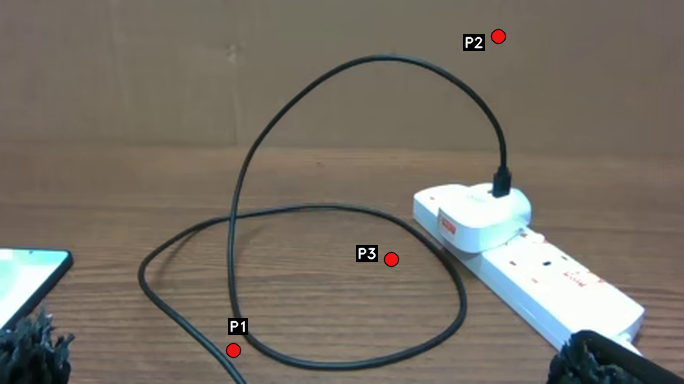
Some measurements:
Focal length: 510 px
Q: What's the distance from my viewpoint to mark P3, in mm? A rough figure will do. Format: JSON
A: {"estimate_mm": 428}
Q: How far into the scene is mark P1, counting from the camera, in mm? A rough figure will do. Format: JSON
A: {"estimate_mm": 340}
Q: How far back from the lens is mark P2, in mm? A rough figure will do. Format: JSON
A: {"estimate_mm": 561}
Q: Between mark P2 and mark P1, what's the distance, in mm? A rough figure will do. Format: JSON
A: {"estimate_mm": 432}
